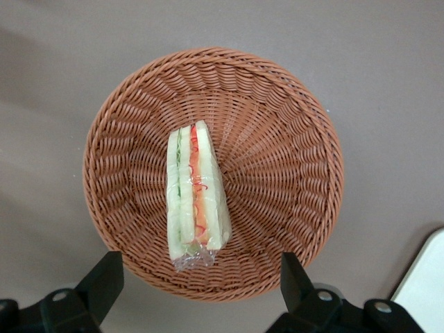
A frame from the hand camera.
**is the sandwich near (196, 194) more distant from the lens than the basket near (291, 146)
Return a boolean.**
false

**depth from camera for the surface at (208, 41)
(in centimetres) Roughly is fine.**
32 centimetres

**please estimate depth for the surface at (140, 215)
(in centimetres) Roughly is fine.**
36 centimetres

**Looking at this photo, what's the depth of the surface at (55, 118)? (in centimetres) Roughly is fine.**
35 centimetres

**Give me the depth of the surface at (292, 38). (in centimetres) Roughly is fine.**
32 centimetres

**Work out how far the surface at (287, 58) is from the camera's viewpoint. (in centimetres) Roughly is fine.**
32 centimetres

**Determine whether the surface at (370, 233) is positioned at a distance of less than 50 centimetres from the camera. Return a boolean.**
true

